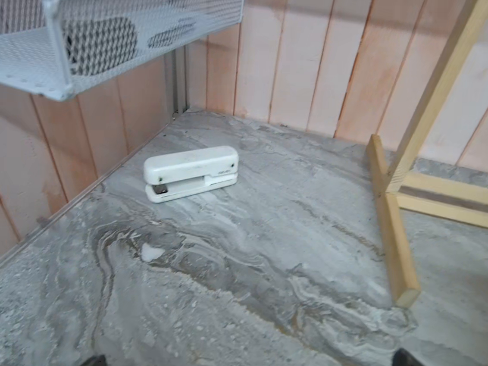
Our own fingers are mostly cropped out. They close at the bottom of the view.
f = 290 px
How far does the hand need to go straight ahead to be even with the white stapler at (x=179, y=174), in metres? Return JSON.
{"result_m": 0.219}
What's the sideways correction so the jaws line up with the white stapler at (x=179, y=174), in metres? Return JSON. Use signs: + is right.
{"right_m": -0.072}
